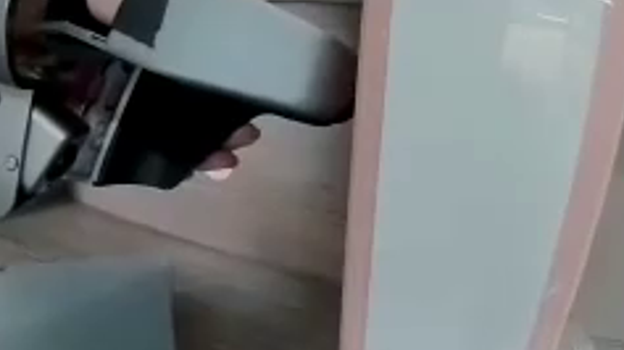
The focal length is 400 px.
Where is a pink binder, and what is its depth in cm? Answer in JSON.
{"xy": [493, 90], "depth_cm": 7.4}
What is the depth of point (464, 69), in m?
0.07
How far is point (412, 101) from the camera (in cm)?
8.1
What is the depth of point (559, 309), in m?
0.09
